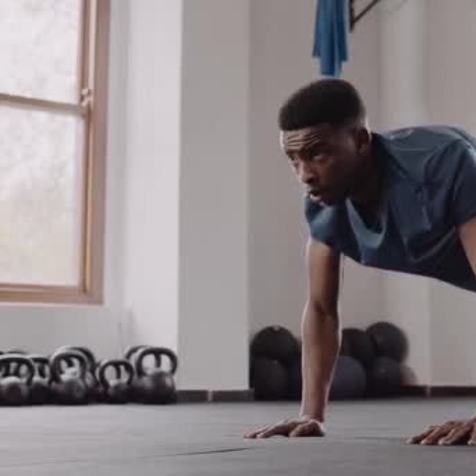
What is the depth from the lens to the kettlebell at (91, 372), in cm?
527.7
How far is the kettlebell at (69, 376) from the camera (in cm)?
511.3
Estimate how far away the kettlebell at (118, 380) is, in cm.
527.7
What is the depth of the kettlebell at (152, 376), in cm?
525.8
